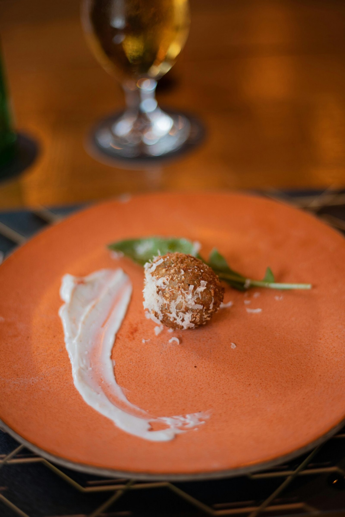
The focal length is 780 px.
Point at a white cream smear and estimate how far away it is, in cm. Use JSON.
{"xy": [96, 347], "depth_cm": 50.1}
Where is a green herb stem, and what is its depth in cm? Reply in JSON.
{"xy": [261, 282], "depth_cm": 53.9}
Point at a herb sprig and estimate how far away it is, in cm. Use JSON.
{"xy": [190, 247], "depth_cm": 57.0}
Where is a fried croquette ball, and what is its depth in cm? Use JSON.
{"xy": [181, 291], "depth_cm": 49.9}
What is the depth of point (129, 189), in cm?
77.0
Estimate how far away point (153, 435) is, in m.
0.441
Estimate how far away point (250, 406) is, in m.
0.458
